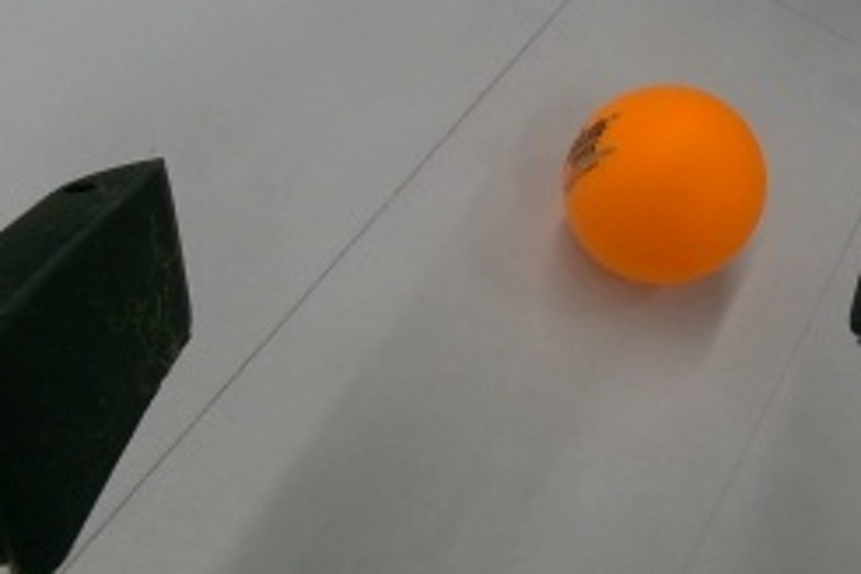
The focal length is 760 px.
the orange ball at (666, 166) distance from viewpoint (inches)	5.4
estimated width of the orange ball at (666, 166) (inches)	1.5
